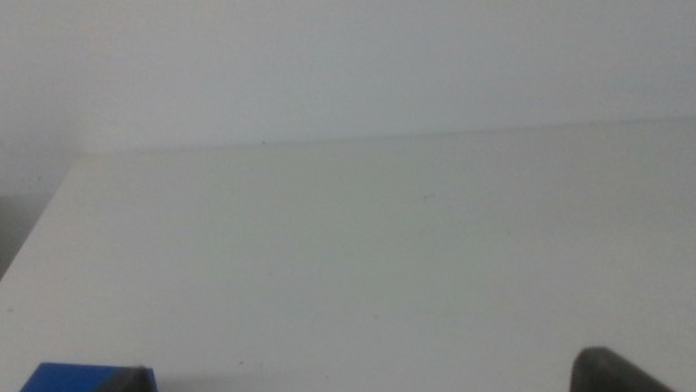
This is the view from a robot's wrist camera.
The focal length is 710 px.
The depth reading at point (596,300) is 408 mm.
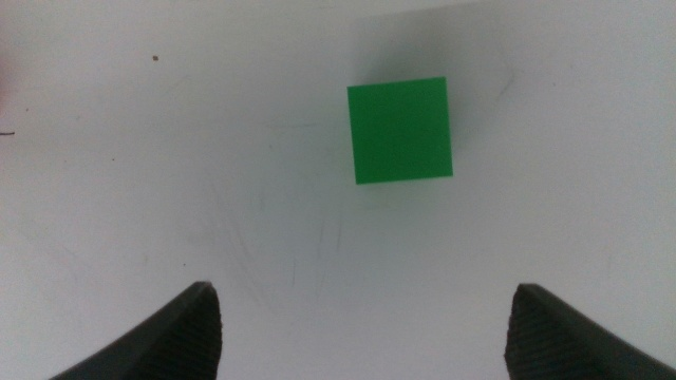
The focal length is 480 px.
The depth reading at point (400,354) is 288 mm.
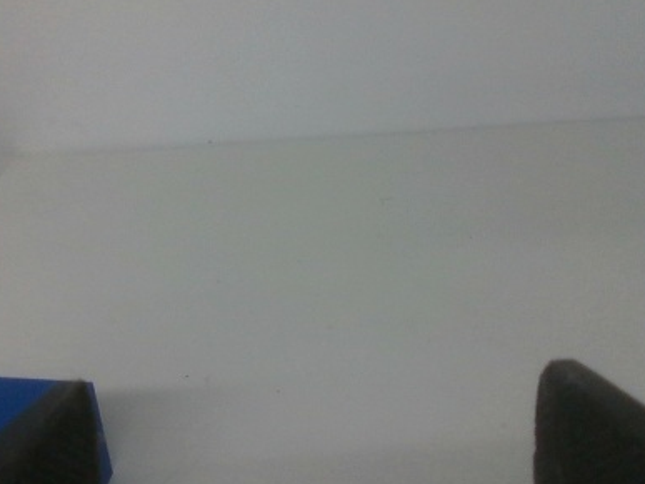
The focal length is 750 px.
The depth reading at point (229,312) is 425 mm.
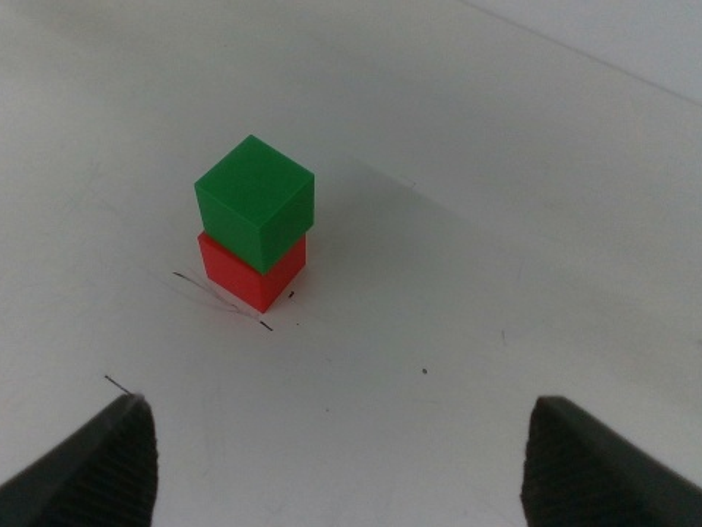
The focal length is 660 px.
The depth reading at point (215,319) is 439 mm.
